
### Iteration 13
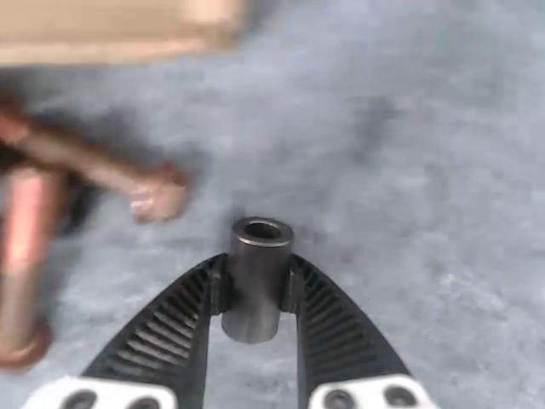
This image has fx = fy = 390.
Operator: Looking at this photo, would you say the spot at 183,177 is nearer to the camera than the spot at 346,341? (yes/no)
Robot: No.

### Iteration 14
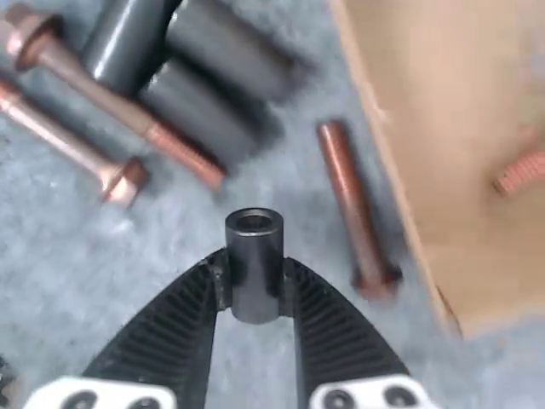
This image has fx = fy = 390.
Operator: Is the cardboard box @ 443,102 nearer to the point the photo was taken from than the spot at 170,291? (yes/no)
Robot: No.
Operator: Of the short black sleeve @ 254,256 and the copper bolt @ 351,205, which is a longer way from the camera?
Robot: copper bolt
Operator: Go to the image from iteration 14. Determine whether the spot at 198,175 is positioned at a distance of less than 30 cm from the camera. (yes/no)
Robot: Yes.
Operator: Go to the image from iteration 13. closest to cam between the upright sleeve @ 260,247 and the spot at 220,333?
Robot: upright sleeve @ 260,247
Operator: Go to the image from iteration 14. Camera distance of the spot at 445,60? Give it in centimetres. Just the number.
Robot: 13.7
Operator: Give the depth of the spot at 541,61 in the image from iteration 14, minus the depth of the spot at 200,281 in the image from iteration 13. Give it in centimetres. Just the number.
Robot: 2.7
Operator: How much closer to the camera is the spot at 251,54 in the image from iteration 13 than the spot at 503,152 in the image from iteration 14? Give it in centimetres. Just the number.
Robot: 3.6
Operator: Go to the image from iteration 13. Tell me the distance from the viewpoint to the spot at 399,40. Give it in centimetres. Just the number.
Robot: 11.3
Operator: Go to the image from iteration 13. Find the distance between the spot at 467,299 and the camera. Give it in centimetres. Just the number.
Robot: 13.8
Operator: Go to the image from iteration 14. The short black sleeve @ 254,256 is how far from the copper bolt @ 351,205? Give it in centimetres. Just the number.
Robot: 5.6
